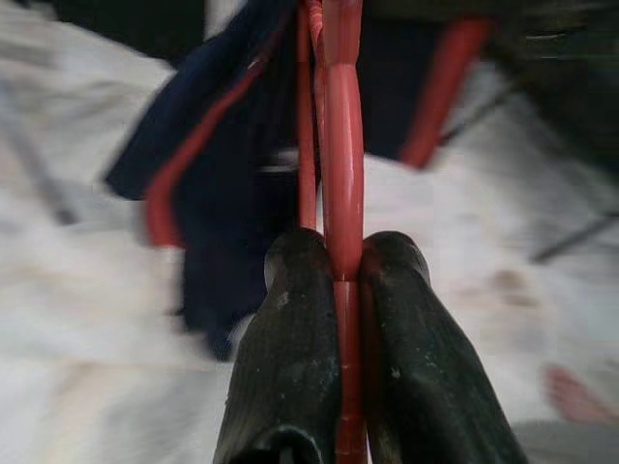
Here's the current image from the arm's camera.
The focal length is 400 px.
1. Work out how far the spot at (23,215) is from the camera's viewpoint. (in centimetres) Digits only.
79.1
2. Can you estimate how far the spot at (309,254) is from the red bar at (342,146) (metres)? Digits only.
0.024
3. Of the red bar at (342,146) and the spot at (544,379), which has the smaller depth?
red bar at (342,146)
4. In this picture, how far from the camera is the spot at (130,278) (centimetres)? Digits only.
78.4
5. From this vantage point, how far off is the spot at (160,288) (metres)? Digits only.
0.785
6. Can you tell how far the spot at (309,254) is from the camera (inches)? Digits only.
3.1
